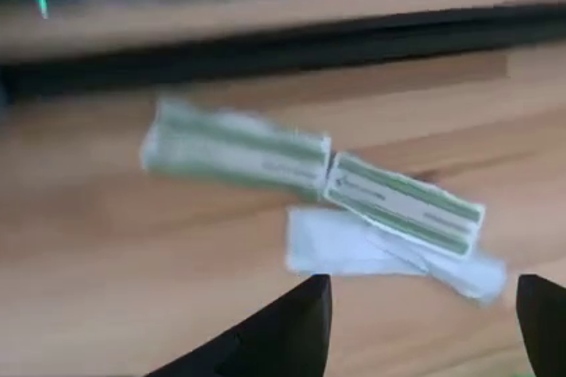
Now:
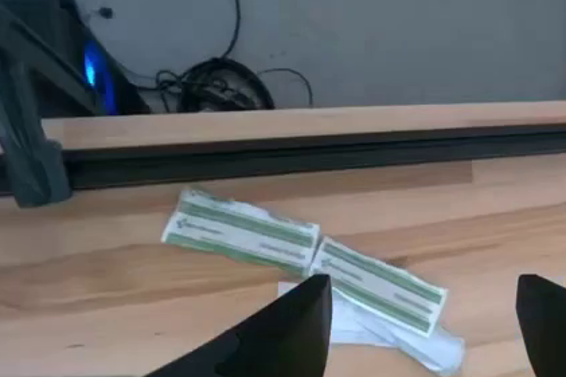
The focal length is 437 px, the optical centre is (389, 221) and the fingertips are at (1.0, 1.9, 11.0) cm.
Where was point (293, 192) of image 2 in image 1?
[296, 97]
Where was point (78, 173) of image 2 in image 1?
[17, 85]
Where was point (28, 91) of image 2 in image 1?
out of view
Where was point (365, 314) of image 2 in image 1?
[391, 239]
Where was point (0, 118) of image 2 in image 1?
out of view
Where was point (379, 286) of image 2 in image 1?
[407, 206]
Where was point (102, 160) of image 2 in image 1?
[43, 66]
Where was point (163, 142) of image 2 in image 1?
[117, 41]
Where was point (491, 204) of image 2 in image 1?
[529, 103]
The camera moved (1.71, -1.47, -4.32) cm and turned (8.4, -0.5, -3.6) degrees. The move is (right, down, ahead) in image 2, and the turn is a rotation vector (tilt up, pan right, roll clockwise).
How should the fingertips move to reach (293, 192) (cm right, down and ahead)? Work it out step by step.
Same point in image 1: (296, 97)
Lens distortion: small
With the camera's turn undone = (296, 97) rotated by (-8.4, 0.5, 3.6) degrees = (309, 159)
Shift in y = 159 - 192 = -33 px
Pixels from centre = 159 - 221 = -62 px
Depth = (focal length * move down - pixels from centre * move ahead) / shift = (437 * (-1.47) - (-62) * (-4.32)) / (-33) = (-642.39 - 267.84) / (-33) = -910.23 / (-33) = 27.6 cm
Right of the camera = (x - centre x) * depth / focal length = (293 - 389) * 27.6 / 437 = -6.1 cm
Down from the camera = (y - centre y) * depth / focal length = (192 - 221) * 27.6 / 437 = -1.8 cm
From the fingertips = (right, down, depth) - fingertips = (-6.1, -1.8, 27.6) - (1.0, 1.9, 11.0) = (-7.1, -3.7, 16.6) cm
Between the fingers? no
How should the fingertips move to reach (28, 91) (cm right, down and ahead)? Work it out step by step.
Same point in image 1: out of view, so can't triangulate
Depth ~ 21.5 cm
Right of the camera ~ -18.0 cm
Down from the camera ~ -6.5 cm
From the fingertips = (right, down, depth) - fingertips = (-18.0, -6.5, 21.5) - (1.0, 1.9, 11.0) = (-19.0, -8.4, 10.5) cm
Between the fingers? no
